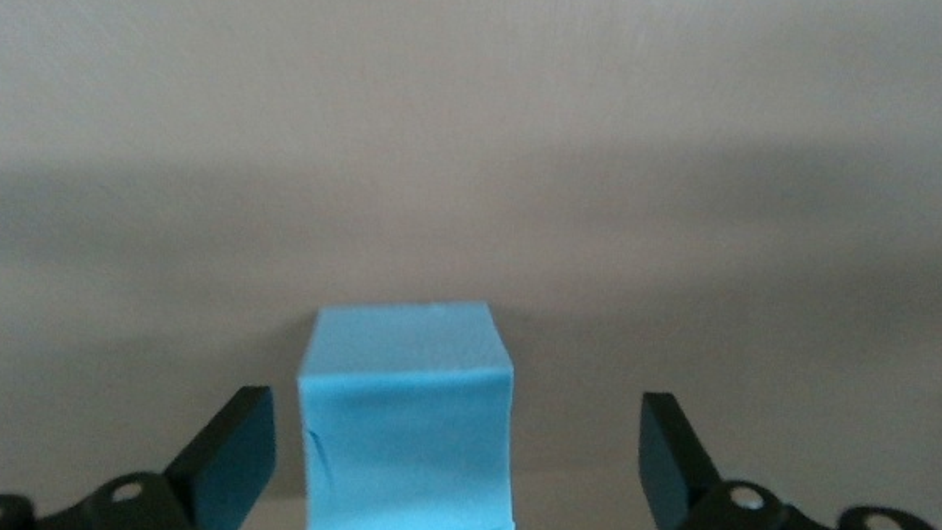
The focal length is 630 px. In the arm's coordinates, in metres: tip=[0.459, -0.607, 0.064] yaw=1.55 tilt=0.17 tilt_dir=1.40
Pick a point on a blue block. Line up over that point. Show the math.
Blue block: pixel (404, 383)
Where the gripper would land: (457, 423)
Error right in the image ≈ -0.013 m
Error up in the image ≈ 0.013 m
Image right, in the arm's axes = (cos(yaw), sin(yaw)) = (cos(1.55), sin(1.55)) = (0.021, 1.000)
Image up, in the arm's axes = (-sin(yaw), cos(yaw)) = (-1.000, 0.021)
Move = error right * image right + error up * image up = -0.013 * (0.021, 1.000) + 0.013 * (-1.000, 0.021) = (-0.013, -0.013) m
New position = tip + move = (0.459, -0.607) + (-0.013, -0.013) = (0.446, -0.620) m
Length of the move = sqrt((-0.013)^2 + (-0.013)^2) = 0.018 m
Lined up before the move (within 0.02 m)? 0.018 < 0.02, so yes
